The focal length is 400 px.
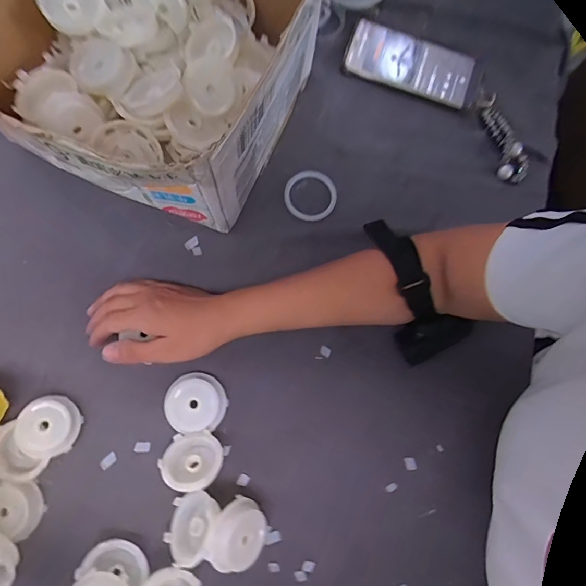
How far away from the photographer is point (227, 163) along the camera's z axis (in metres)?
0.329

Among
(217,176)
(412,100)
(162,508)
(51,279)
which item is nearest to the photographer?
(217,176)

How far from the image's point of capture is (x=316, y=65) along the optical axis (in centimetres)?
47.3

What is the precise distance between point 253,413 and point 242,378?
36 mm

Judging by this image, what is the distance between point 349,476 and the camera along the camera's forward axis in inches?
15.60

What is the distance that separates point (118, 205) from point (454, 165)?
377mm

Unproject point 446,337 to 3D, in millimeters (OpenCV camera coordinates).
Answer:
(147, 43, 386)

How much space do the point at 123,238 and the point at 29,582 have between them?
0.325 meters

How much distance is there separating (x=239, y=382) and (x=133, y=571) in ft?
0.604

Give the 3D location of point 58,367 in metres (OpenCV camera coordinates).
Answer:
(-0.234, 0.074, 0.404)

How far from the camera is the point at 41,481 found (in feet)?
1.222

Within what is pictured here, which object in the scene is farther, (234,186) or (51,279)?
(51,279)

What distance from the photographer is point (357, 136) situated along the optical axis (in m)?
0.457

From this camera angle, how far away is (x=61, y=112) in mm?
369

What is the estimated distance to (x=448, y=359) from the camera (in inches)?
15.50

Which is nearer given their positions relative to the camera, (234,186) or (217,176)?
(217,176)

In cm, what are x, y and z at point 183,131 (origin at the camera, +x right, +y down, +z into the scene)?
(-10.5, -15.4, 38.6)

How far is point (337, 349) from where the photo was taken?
415 mm

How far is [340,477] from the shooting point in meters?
0.396

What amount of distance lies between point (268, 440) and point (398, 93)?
1.364 feet

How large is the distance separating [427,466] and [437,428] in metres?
0.037

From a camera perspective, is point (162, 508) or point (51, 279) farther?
point (51, 279)

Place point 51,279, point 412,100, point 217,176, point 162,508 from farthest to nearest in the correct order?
1. point 412,100
2. point 51,279
3. point 162,508
4. point 217,176
